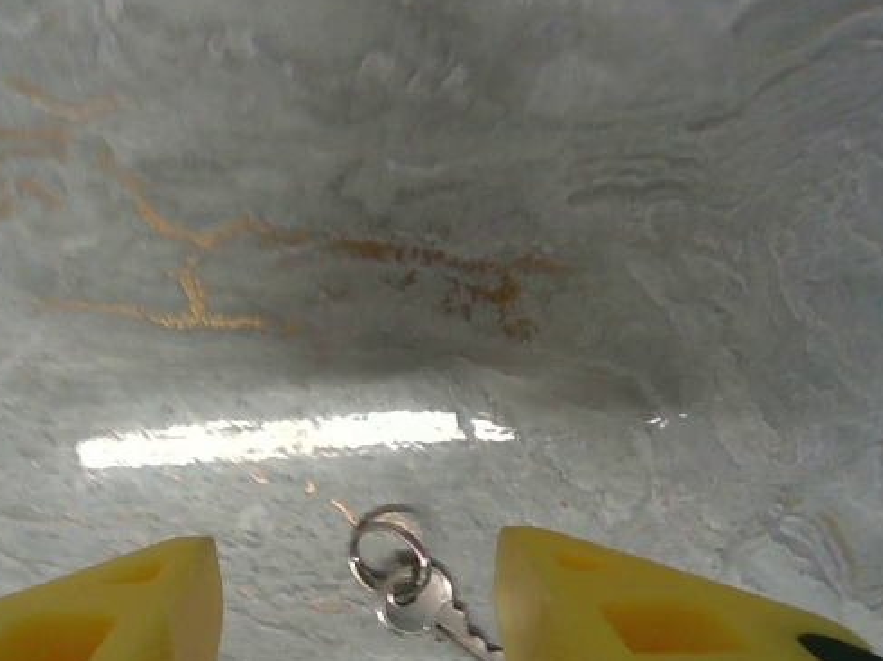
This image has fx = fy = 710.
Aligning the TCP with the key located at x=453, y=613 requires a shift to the right.
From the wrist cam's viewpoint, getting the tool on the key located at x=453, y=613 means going down.
